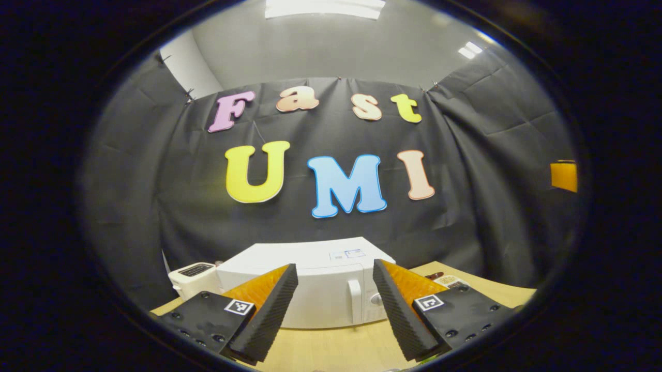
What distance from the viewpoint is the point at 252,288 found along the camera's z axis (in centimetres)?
9.3

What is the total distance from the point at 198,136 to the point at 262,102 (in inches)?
18.87

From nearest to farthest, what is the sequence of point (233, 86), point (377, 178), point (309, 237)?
point (309, 237) < point (377, 178) < point (233, 86)

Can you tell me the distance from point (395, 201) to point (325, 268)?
0.566m

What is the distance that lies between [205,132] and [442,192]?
148.3cm

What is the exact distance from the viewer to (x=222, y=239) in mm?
634

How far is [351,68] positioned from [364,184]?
7.021ft

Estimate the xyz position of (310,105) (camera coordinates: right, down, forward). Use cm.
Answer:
(-11.9, -56.5, 85.7)

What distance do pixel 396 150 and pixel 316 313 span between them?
901 millimetres

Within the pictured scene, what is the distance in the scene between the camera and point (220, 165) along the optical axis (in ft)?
2.317

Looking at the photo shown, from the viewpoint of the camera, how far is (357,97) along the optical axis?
88.5cm

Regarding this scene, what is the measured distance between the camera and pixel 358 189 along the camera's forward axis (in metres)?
0.765

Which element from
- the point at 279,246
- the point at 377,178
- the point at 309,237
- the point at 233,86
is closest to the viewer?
the point at 279,246

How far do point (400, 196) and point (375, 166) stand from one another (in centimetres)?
21.2

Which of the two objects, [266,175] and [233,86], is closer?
[266,175]

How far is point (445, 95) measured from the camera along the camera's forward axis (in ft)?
2.853

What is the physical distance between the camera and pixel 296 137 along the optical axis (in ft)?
2.606

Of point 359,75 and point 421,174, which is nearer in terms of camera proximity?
point 421,174

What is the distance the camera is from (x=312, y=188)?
2.434ft

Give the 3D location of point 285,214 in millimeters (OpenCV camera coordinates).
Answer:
(-201, 128, 705)

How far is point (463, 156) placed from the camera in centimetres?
82.7

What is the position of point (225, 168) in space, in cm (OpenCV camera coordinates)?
(-52.6, -11.7, 70.5)

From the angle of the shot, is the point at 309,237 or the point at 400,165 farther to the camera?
the point at 400,165
